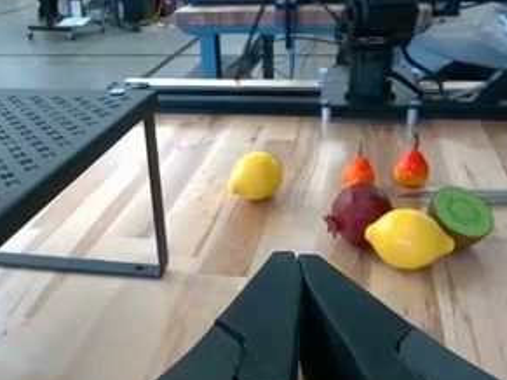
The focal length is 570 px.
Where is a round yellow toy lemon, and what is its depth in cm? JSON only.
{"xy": [408, 239], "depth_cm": 40.0}
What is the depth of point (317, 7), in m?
1.638
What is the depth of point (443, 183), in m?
0.547
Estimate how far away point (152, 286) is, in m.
0.410
